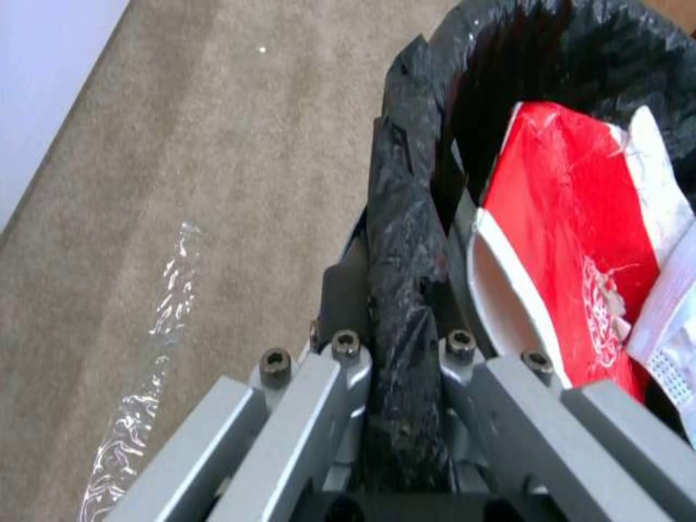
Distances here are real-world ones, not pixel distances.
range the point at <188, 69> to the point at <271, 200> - 9.8 in
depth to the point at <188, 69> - 25.1 in
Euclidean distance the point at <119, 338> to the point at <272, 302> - 7.9 in
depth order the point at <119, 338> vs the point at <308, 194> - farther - the point at <308, 194>
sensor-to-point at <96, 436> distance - 16.6 in
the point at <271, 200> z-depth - 23.3 in
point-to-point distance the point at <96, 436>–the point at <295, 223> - 13.4 in
